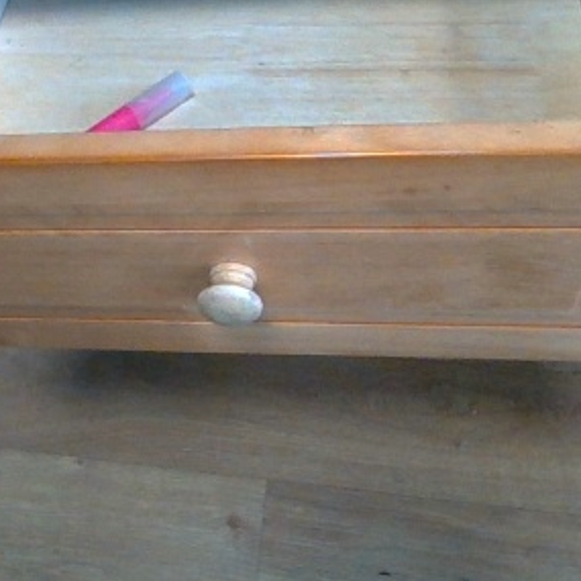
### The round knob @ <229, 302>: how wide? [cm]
roughly 2.1 centimetres

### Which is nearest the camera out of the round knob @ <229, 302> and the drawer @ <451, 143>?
the drawer

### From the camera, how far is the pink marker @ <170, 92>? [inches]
roughly 16.6 inches

